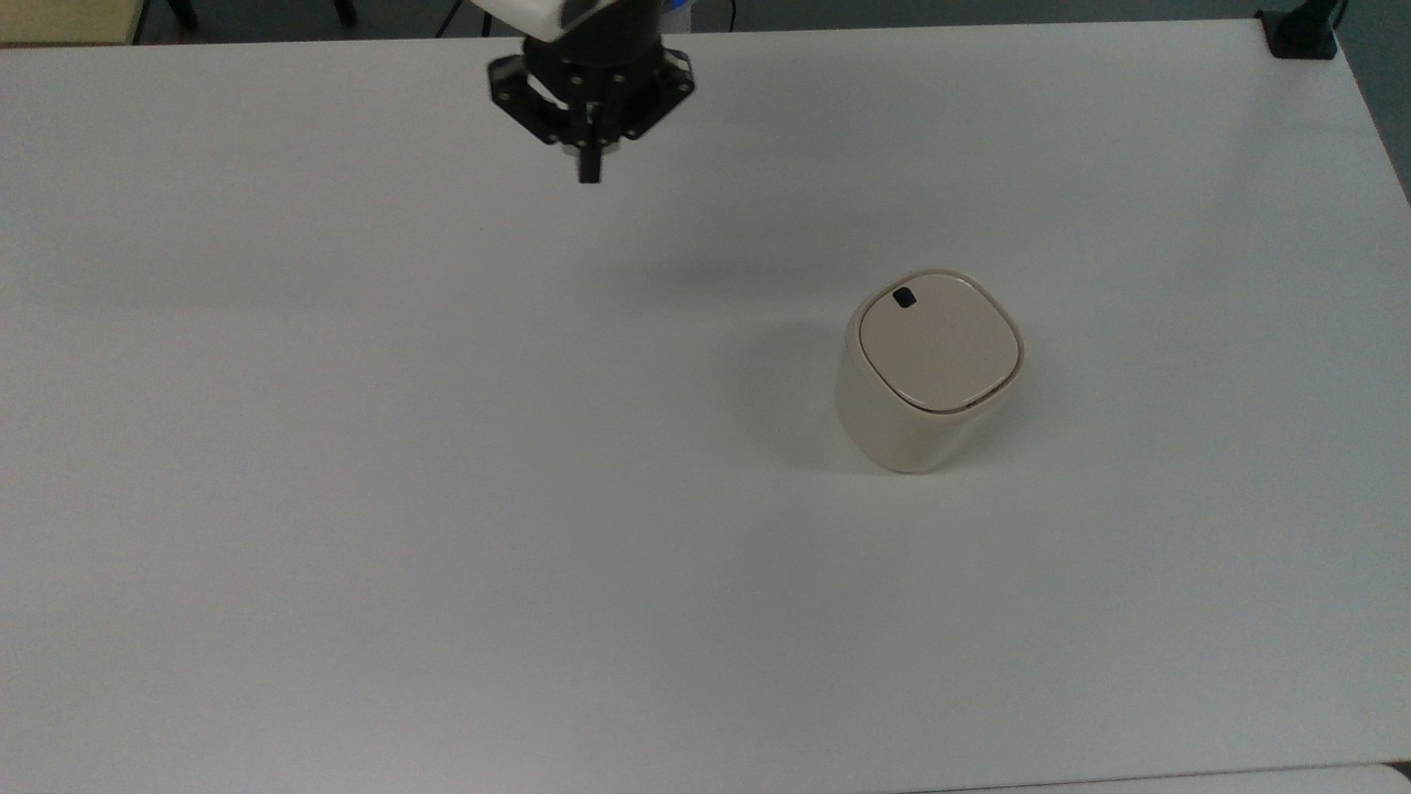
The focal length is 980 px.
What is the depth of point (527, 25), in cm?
46.8
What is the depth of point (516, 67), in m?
0.585
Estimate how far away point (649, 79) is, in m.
0.628
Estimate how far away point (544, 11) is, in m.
0.461
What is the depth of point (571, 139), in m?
0.635
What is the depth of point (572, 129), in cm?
62.7
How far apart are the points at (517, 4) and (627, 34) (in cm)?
9.1
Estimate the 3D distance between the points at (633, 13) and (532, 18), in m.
0.083
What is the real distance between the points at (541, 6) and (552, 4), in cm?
0.5
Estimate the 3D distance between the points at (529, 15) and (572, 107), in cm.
14.1
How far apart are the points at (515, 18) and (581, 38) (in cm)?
7.2
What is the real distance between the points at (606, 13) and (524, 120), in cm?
11.5
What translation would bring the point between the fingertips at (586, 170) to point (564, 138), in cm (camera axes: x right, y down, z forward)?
-0.9, -1.1, -4.2
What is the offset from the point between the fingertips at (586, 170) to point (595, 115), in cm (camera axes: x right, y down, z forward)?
1.0, -2.8, -3.6
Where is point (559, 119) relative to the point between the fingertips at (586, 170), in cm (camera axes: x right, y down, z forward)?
-1.2, -2.1, -5.1
